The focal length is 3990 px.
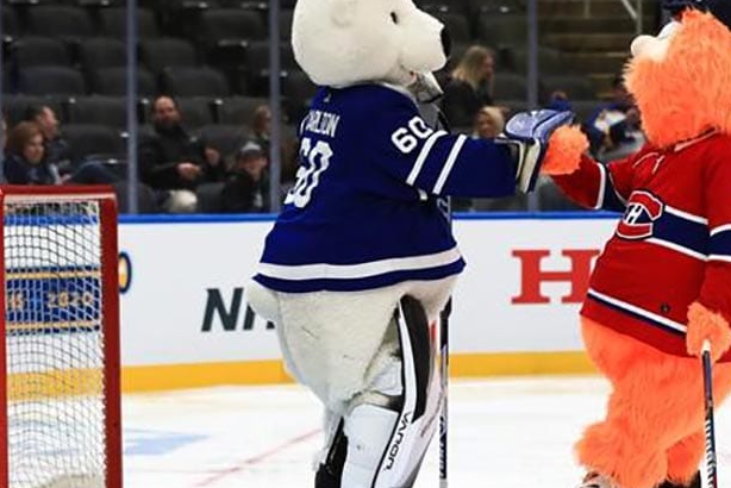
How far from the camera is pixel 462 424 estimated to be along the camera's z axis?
14718mm

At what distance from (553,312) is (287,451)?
5.12 m

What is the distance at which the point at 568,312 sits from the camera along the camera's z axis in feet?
59.7

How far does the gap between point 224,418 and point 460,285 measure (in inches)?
116

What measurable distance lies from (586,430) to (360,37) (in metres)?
1.06

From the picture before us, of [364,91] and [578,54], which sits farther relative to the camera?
[578,54]

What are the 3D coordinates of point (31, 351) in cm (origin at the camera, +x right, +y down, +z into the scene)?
(-96, 31, 1149)

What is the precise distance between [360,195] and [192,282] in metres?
7.91

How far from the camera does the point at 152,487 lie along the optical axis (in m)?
11.5

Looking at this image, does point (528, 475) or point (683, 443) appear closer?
point (683, 443)

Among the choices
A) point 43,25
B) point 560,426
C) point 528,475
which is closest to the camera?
point 528,475

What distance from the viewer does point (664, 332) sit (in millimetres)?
8969

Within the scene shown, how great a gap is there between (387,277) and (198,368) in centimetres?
800

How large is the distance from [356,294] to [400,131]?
388 millimetres

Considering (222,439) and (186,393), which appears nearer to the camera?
(222,439)

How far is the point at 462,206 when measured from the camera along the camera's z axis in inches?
726

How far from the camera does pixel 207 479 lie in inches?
469

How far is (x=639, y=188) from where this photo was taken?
9245 mm

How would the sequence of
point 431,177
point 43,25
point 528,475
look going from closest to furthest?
point 431,177
point 528,475
point 43,25

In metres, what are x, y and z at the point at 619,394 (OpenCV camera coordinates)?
(0.58, 0.34, 9.15)

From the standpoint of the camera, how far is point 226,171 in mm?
17958

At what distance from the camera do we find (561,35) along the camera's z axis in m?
22.4

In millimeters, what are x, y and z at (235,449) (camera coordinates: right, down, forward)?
(-435, 685, 13310)
